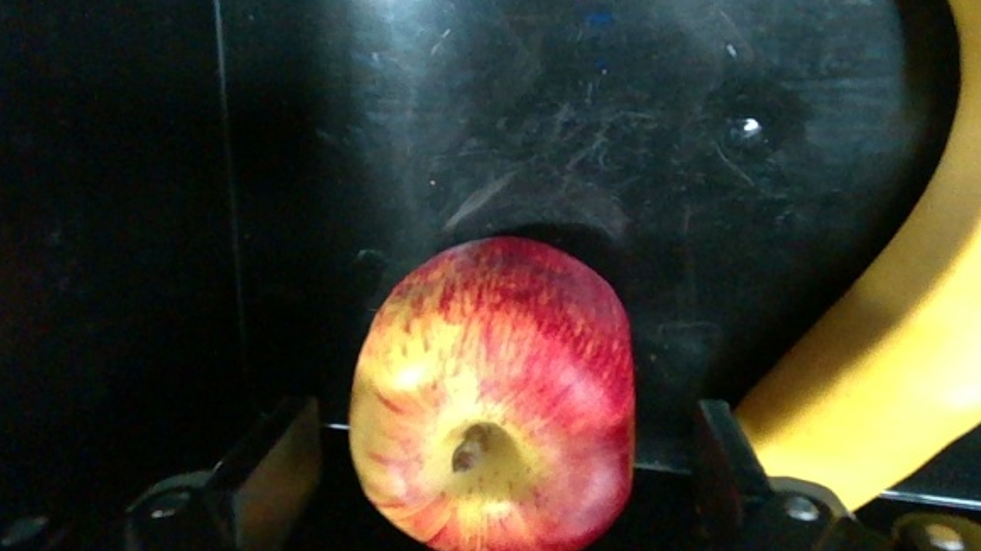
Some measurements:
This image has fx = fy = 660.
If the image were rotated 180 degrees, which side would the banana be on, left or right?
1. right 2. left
2.
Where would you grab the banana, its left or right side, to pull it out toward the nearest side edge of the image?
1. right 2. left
1.
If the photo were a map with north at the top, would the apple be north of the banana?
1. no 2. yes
1.
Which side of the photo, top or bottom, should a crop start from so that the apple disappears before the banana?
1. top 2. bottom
2.
